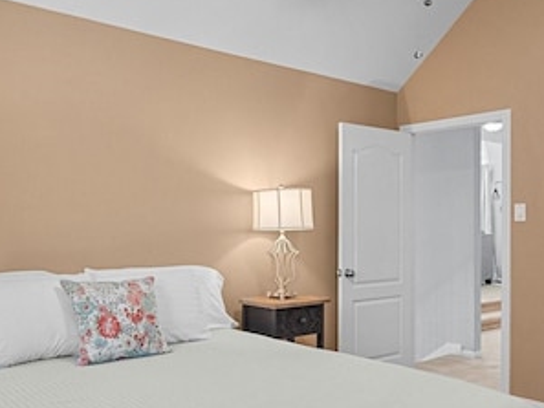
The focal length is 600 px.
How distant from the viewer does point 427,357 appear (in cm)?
564

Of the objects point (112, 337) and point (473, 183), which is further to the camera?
point (473, 183)

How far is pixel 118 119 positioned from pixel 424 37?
254cm

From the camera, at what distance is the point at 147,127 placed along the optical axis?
3.58m

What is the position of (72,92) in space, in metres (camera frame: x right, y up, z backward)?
(-1.10, 0.61, -3.27)

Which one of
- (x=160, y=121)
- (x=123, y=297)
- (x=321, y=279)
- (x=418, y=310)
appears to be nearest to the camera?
(x=123, y=297)

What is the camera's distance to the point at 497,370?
203 inches

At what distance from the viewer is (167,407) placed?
1.90 m

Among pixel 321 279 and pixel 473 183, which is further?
pixel 473 183

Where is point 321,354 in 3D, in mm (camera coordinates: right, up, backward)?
(220, -688, -2691)

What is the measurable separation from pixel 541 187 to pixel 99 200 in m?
2.91

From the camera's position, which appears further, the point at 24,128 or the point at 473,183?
the point at 473,183

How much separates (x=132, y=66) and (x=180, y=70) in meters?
0.34

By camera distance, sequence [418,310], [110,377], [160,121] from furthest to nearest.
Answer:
[418,310] > [160,121] > [110,377]

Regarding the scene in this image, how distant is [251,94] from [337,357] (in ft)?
6.97

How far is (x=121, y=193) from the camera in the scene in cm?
344

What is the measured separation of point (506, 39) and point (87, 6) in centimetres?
288

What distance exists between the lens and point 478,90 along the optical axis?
14.8ft

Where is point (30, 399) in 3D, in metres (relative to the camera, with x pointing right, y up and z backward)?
(-0.83, -0.67, -1.97)

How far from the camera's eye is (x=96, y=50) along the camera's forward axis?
3.37 metres

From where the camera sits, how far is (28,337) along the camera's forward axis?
2489 millimetres

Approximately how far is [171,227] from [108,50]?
1.10m

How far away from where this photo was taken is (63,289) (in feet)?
8.90
